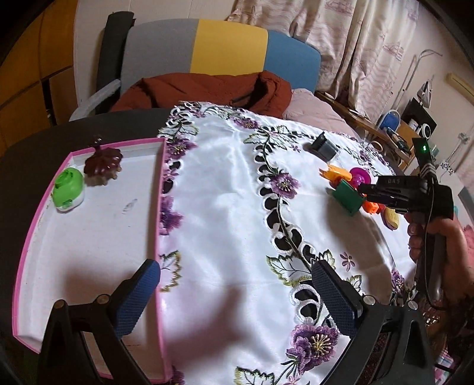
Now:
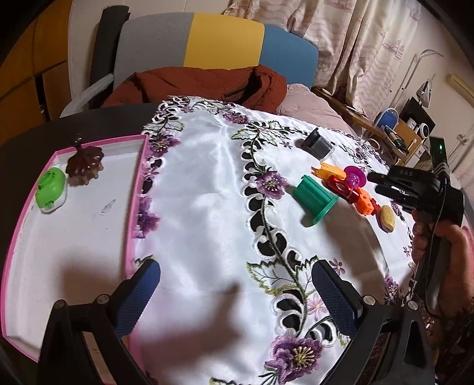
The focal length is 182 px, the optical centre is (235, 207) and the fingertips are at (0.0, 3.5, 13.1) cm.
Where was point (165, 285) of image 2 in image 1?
[191, 278]
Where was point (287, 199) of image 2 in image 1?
[299, 198]
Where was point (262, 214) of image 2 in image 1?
[278, 212]
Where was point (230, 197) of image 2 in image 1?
[247, 197]
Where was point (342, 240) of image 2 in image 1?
[351, 236]
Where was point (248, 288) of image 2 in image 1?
[268, 280]
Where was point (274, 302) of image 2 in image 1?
[292, 293]
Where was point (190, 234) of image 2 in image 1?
[213, 230]
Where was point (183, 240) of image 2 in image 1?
[206, 236]
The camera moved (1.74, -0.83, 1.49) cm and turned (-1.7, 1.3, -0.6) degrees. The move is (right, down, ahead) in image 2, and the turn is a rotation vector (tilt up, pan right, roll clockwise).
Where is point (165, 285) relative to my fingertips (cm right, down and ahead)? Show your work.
In image 1: (191, 278)
Lens distortion: too large to triangulate
Depth ≈ 14.8 cm
Right of the camera ≈ -6.5 cm
Down from the camera ≈ 7.2 cm
From the fingertips = (right, down, depth) - fingertips = (-6.5, 7.2, 14.8) - (0.0, 3.5, 13.1) = (-6.5, 3.7, 1.7) cm
Between the fingers? no
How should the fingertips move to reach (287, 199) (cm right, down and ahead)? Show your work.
In image 1: (299, 198)
Lens distortion: small
Without the rotation = (299, 198) rotated by (1.7, -1.3, 0.6) degrees = (295, 193)
Disparity in x = 295 - 287 = 8 px, too small to triangulate
Depth ≈ 25.1 cm
Right of the camera = (x - centre x) · depth / focal length = (287 - 235) · 25.1 / 182 = 7.2 cm
Down from the camera = (y - centre y) · depth / focal length = (199 - 207) · 25.1 / 182 = -1.1 cm
From the fingertips = (right, down, depth) - fingertips = (7.2, -1.1, 25.1) - (0.0, 3.5, 13.1) = (7.2, -4.6, 12.0) cm
Between the fingers? no
